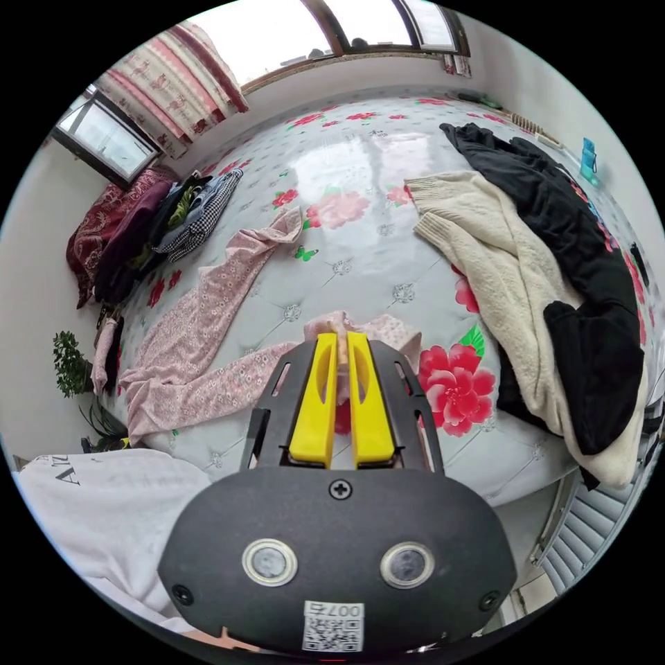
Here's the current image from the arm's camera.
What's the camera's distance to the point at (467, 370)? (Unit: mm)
224 millimetres
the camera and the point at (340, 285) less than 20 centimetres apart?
no
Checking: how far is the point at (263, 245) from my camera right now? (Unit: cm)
35.4 centimetres
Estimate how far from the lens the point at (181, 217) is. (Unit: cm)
37.8 centimetres
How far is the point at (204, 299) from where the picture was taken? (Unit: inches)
13.5 inches
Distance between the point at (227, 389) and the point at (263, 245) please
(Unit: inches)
11.3 inches
